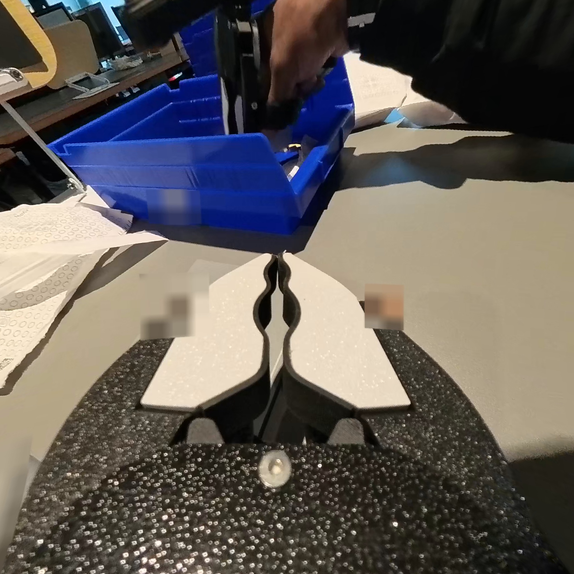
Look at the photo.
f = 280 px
1. Please determine how far apart the spot at pixel column 50, row 234 and the spot at pixel column 302, row 78 are. Measure in centimetres. No need to be exact. Number only.
31
2. Determine whether the spot at pixel column 203, row 92 is positioned farther from the camera than the spot at pixel column 381, row 398. Reply YES or NO.
YES.
3. Looking at this photo, what's the depth of the spot at pixel column 50, row 234, in centimetres? No need to be exact. Number only.
29
4. Camera distance of the spot at pixel column 8, row 71, in centimetres? No need to be exact. Number only.
33
5. Please tell me the depth of the spot at pixel column 302, row 78 as seen from the camera. Measure in centimetres. No need to be exact. Number only.
25
6. Determine the additional camera distance of the spot at pixel column 538, row 30 over the spot at pixel column 317, row 492. Measure in centimetres. No need to be exact. Number only.
16
7. How far is the spot at pixel column 317, row 492 away from the spot at pixel column 538, row 30, in centimetres? No need to be exact. Number only.
33
